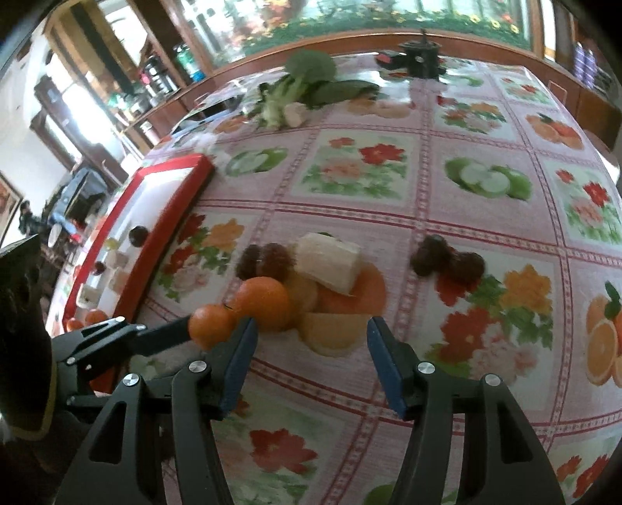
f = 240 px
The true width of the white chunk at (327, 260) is 3.9 centimetres.
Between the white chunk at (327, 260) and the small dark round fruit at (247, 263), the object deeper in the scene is the small dark round fruit.
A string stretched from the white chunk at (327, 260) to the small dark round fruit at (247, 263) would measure 6.0 centimetres.
